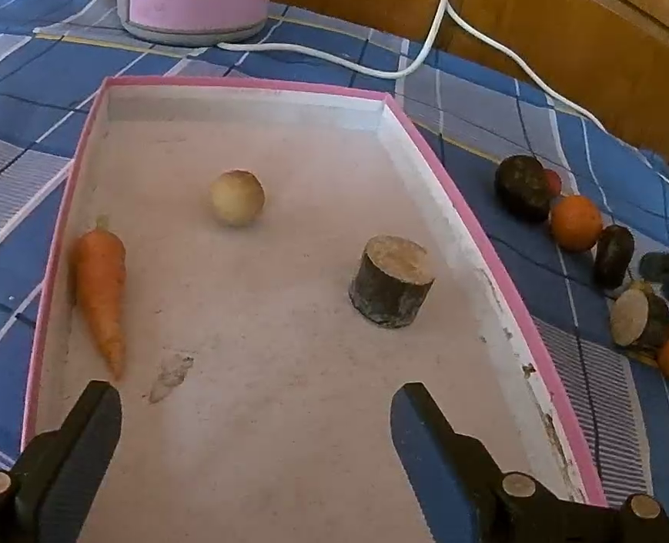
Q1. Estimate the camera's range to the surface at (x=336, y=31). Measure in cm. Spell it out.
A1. forty-six centimetres

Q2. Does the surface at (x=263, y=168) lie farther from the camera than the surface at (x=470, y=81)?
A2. nope

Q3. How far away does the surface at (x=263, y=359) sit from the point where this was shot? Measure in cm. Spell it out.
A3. eighteen centimetres

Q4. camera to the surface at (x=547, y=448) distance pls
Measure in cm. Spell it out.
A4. seventeen centimetres

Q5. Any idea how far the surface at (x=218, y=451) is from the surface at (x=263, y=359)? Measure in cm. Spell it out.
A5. four centimetres

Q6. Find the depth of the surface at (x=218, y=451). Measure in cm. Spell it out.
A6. fifteen centimetres

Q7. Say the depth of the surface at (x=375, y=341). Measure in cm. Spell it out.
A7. twenty centimetres

